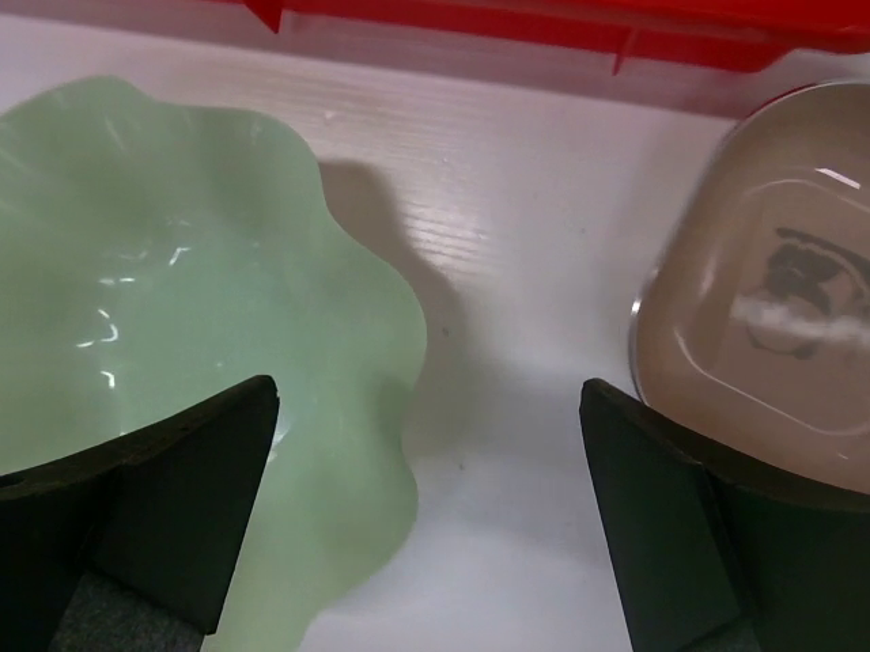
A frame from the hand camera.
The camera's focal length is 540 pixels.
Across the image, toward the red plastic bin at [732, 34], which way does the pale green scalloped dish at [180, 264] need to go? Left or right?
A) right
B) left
A)
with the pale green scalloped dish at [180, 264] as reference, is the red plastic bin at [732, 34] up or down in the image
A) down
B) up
B)
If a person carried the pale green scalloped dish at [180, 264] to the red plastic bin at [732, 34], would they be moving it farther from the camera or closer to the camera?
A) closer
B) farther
A)
